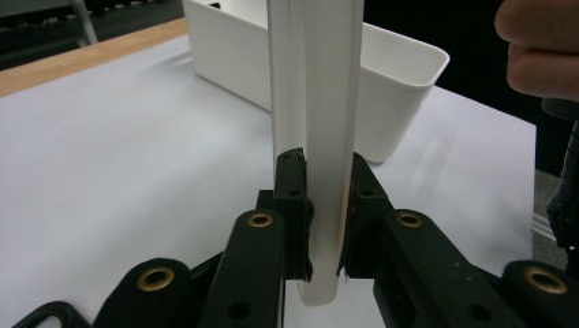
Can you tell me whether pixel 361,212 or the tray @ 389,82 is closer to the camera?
pixel 361,212
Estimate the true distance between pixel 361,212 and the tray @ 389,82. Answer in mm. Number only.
181
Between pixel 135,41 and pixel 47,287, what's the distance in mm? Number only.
403
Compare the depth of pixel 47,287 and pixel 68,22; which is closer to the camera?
pixel 47,287
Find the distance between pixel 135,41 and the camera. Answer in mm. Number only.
465
